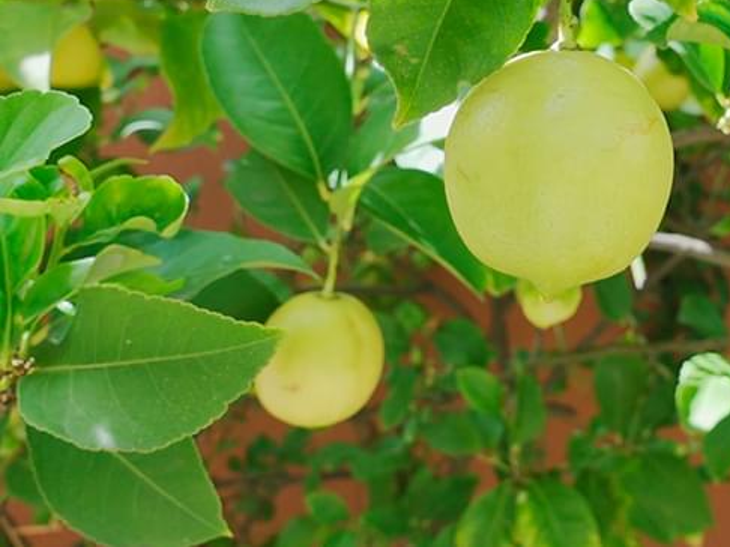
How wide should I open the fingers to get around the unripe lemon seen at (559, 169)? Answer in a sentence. I'd say 0.068 meters.
